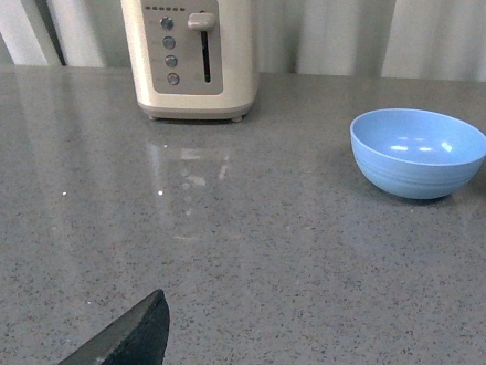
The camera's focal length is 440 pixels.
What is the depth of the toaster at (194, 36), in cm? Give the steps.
Real size ≈ 14.5 cm
Endpoints: (126, 37), (253, 36)
Size in pixels = √((253 - 126)² + (37 - 36)²) = 127 px
Distance = focal length · real size / size in pixels = 440 · 14.5 / 127 = 50.2 cm
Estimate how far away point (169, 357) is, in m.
0.263
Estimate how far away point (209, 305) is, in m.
0.301
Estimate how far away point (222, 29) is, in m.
0.493
